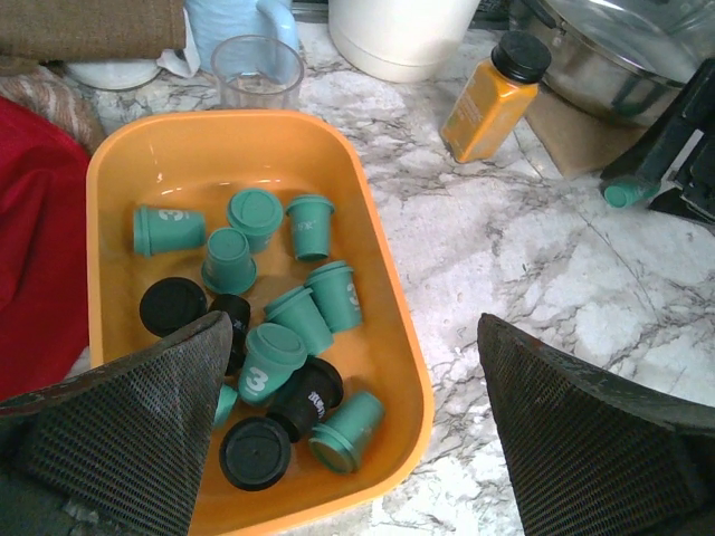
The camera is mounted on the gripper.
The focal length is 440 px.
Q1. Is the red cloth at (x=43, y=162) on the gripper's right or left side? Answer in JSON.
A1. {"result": "left"}

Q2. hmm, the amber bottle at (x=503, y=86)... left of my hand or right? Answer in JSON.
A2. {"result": "right"}

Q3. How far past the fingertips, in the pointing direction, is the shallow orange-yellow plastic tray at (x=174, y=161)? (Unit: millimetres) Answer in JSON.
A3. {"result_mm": 165}

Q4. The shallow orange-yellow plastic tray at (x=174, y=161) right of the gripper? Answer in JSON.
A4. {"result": false}

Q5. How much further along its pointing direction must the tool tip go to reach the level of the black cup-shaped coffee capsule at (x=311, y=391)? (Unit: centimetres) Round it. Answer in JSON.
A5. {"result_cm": 2}

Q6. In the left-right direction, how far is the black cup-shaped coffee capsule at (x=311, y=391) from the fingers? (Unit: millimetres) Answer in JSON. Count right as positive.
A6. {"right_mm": -20}

